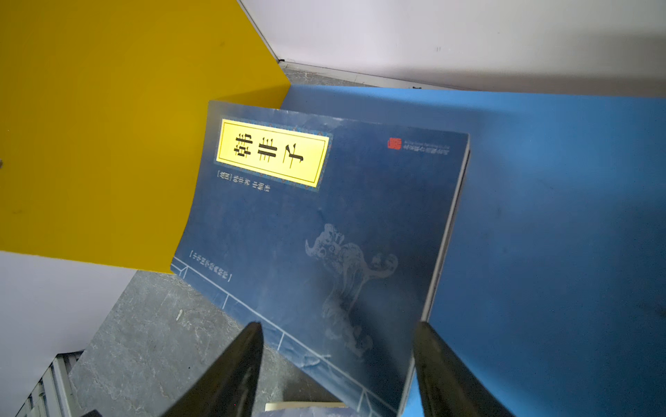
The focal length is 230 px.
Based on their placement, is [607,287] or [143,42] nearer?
[607,287]

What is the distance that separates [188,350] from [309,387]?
8.35 inches

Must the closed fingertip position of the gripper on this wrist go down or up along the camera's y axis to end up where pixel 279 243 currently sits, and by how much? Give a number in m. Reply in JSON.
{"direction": "up", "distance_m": 0.029}

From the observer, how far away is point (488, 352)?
0.388ft

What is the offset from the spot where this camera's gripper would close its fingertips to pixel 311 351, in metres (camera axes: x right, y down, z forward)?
(-0.010, 0.012, 0.010)

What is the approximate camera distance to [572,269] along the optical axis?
0.117 meters

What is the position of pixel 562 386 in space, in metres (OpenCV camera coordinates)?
(0.102, 0.078, 0.105)

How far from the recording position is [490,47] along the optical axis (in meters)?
0.292

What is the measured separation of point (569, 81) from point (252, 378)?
415mm

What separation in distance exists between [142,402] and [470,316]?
49.2 cm

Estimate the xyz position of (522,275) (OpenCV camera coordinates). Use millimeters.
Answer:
(98, 37, 124)

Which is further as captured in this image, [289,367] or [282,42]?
[282,42]

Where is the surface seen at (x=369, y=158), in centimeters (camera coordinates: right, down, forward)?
(1.6, -1.9, 11.1)

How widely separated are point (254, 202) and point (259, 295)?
1.96 inches

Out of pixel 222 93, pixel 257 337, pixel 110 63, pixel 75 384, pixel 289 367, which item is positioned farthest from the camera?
pixel 75 384

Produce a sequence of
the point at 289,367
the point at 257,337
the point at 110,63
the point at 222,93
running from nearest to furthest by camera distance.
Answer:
the point at 257,337 < the point at 110,63 < the point at 222,93 < the point at 289,367

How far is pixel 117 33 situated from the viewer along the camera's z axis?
0.131 m

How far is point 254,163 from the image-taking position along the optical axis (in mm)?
145

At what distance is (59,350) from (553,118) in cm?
82.7

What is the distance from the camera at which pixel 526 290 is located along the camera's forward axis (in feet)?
0.396

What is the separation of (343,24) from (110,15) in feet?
1.089

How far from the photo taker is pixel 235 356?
0.249 ft

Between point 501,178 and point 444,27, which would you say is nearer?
point 501,178

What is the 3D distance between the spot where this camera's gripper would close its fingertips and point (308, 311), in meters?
0.019

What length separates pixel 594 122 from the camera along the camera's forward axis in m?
0.135

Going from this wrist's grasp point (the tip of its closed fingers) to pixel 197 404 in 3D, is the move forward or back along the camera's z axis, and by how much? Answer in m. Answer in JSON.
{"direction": "back", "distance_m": 0.035}

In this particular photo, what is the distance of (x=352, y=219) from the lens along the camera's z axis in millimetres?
109
